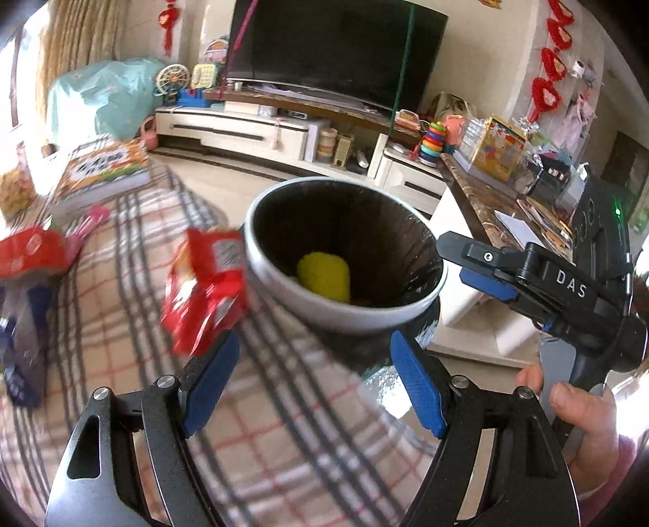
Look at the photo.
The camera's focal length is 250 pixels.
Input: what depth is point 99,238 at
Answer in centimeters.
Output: 18.5
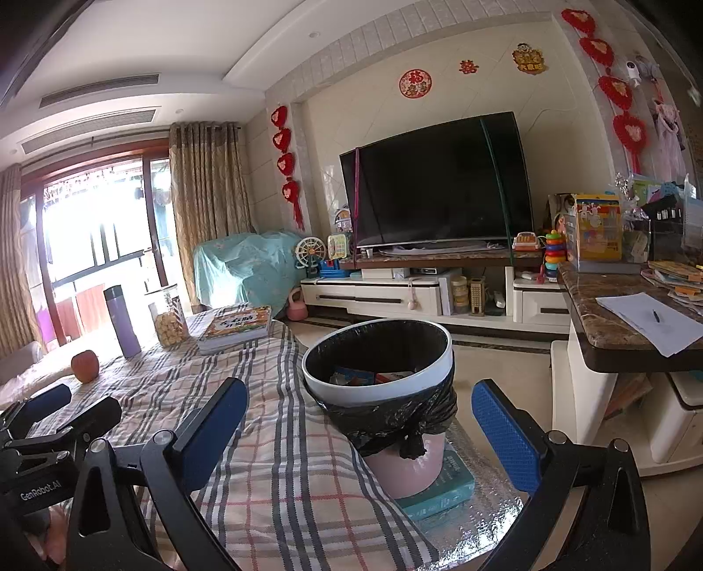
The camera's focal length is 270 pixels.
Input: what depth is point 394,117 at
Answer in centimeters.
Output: 155.9
